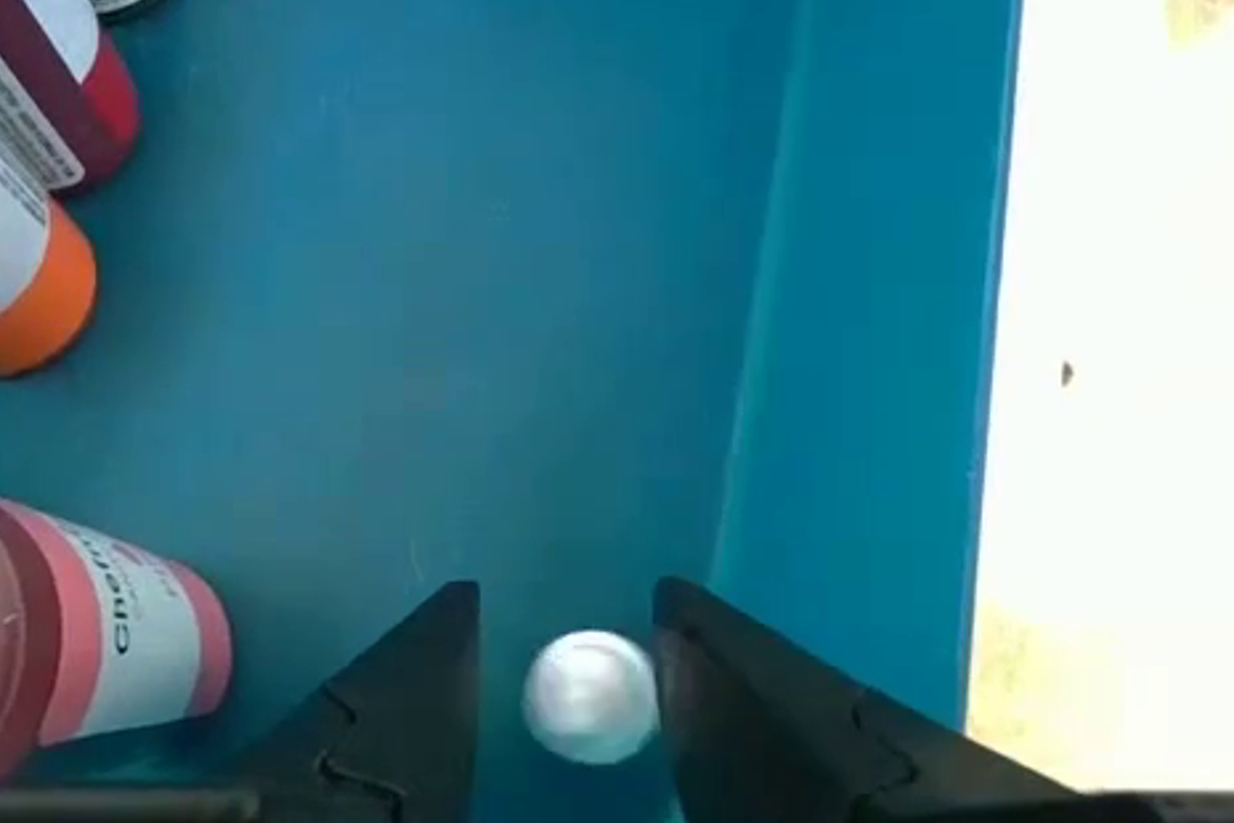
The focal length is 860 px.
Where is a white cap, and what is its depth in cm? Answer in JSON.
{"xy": [587, 696], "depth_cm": 10.9}
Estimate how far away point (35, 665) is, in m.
0.078
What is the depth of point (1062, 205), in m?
0.181
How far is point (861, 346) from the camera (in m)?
0.128
